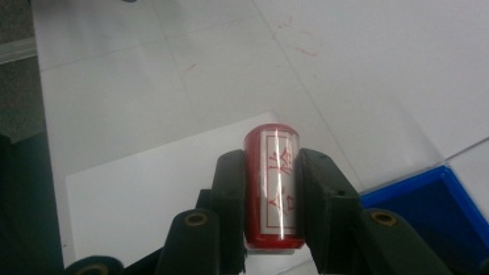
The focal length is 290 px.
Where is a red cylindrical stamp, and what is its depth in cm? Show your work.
Position in the image: (272, 229)
Endpoints: (272, 124), (274, 247)
Size in the image = √((274 - 272)² + (247 - 124)²) = 123 px
True size ≈ 4.0 cm
Distance = focal length · true size / size in the image = 290 · 4.0 / 123 = 9.4 cm
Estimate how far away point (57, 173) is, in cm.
19.4
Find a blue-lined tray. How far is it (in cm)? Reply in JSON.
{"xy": [427, 198], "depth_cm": 18.1}
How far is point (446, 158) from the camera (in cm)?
21.0
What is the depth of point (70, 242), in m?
0.174
